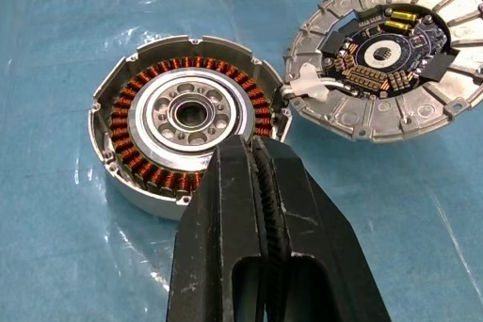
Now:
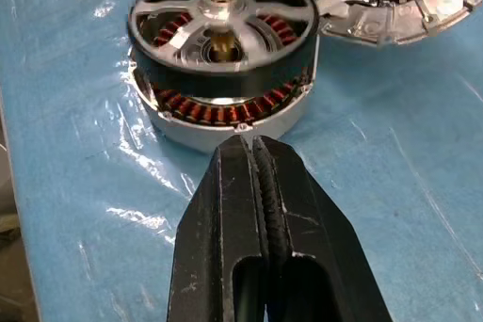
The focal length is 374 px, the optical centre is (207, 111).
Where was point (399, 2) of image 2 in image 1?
[380, 96]
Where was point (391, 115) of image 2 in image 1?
[362, 205]
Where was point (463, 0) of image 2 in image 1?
[443, 107]
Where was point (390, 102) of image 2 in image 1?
[363, 190]
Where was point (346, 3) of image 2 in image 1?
[327, 87]
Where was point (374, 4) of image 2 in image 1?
[354, 93]
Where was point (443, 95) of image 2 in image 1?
[419, 191]
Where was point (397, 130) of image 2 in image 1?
[366, 223]
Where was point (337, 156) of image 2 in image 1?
hidden
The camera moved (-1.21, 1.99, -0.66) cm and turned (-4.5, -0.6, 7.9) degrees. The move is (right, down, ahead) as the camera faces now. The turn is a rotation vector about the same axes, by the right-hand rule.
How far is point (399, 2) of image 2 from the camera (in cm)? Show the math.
In image 1: (380, 96)
Lens distortion: small
Without the rotation = (380, 96) rotated by (4.5, 0.6, -7.9) degrees = (381, 42)
Disparity in y = 42 - 2 = 40 px
Pixels from centre = 42 - 111 = -69 px
Depth = (focal length · move down - pixels from centre · move ahead) / disparity = (374 · 1.99 - (-69) · (-0.66)) / 40 = (744.26 - 45.54) / 40 = 698.72 / 40 = 17.5 cm
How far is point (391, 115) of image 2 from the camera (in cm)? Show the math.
In image 1: (362, 205)
Lens distortion: small
Without the rotation = (362, 205) rotated by (4.5, 0.6, -7.9) degrees = (374, 153)
Disparity in y = 153 - 115 = 38 px
Pixels from centre = 153 - 111 = 42 px
Depth = (focal length · move down - pixels from centre · move ahead) / disparity = (374 · 1.99 - 42 · (-0.66)) / 38 = (744.26 - (-27.72)) / 38 = 771.98 / 38 = 20.3 cm
